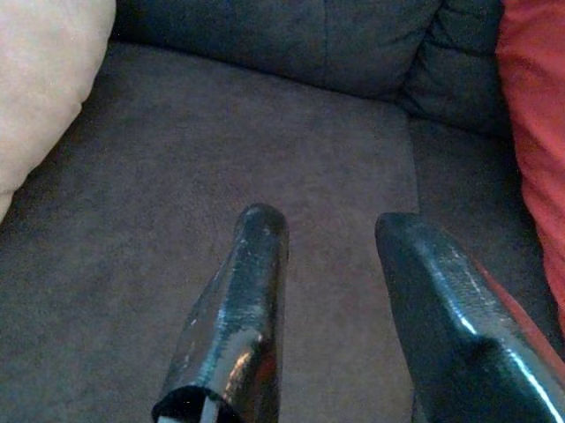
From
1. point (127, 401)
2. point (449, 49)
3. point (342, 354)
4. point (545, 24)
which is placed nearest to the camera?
point (127, 401)

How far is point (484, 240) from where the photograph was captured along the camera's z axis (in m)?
0.390

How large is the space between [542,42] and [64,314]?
0.506 meters

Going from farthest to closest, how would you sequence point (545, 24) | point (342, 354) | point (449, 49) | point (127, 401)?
1. point (449, 49)
2. point (545, 24)
3. point (342, 354)
4. point (127, 401)

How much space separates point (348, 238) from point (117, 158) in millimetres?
236

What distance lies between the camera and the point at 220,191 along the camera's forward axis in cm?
34.5

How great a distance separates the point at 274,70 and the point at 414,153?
209 millimetres

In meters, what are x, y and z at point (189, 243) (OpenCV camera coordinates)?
(-0.080, 0.034, 0.311)

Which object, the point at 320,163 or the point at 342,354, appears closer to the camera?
the point at 342,354

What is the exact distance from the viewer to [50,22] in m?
0.275

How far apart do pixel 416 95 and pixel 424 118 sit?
0.035 meters

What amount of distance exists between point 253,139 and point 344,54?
168 mm

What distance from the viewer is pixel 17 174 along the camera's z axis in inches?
10.55

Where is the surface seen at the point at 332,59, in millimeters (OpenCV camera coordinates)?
(63, -182, 451)

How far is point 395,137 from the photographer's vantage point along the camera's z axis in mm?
462

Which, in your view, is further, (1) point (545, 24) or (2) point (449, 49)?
(2) point (449, 49)

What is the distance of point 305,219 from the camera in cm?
35.1

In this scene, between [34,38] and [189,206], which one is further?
[189,206]

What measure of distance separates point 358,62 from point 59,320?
16.53 inches

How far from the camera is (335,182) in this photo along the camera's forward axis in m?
0.388

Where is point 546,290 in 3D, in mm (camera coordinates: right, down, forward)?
(271, 89, 367)

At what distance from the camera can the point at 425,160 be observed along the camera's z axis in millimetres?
456

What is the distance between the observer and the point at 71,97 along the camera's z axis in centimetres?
30.5
